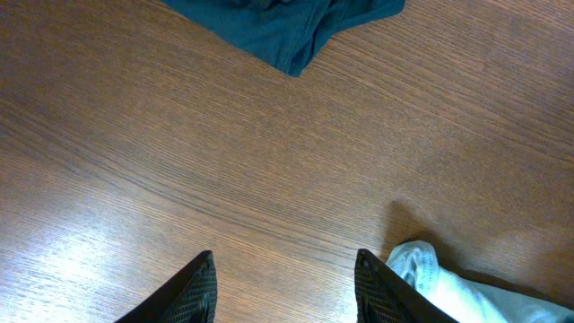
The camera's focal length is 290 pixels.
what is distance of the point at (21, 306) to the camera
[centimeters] Looks like 30.2 cm.
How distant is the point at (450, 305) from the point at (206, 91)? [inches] Looks like 11.6 in.
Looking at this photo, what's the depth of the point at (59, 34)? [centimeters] Roughly 25.3 cm.
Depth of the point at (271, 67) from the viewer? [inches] Maybe 10.2 in.
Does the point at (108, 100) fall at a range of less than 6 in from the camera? No.
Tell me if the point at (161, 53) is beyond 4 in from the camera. Yes.
